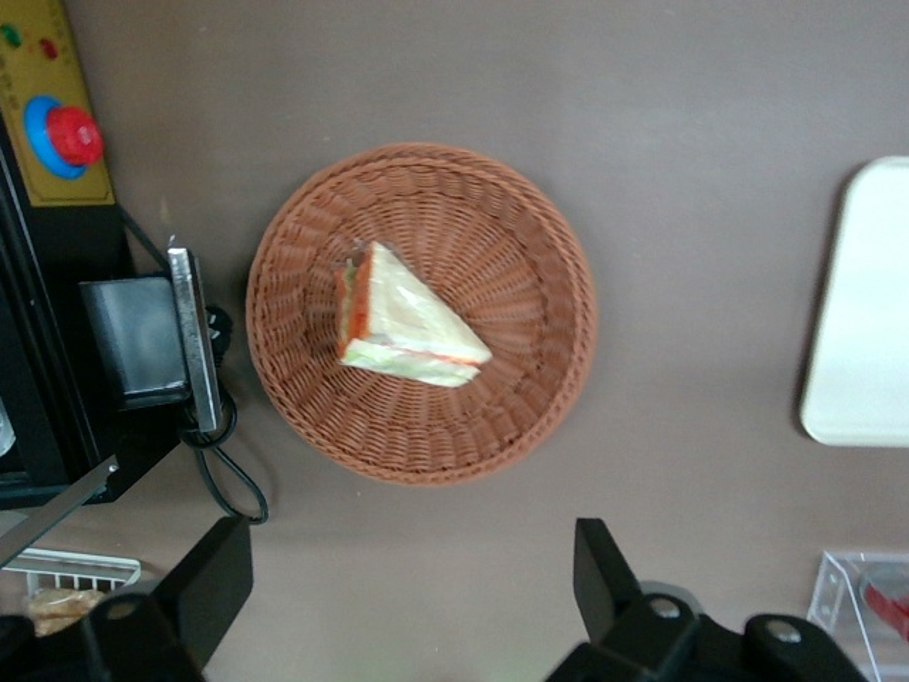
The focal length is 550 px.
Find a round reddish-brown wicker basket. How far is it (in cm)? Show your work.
Location: (547, 370)
Endpoints: (246, 314), (594, 314)
Size in pixels = 594 − 246 = 348 px
Actual size ≈ 28.9 cm
Distance from the camera = focal length × actual size / size in pixels = 550 × 28.9 / 348 = 45.7 cm
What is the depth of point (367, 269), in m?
0.435
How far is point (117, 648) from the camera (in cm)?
9.1
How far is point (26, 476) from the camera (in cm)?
42.4
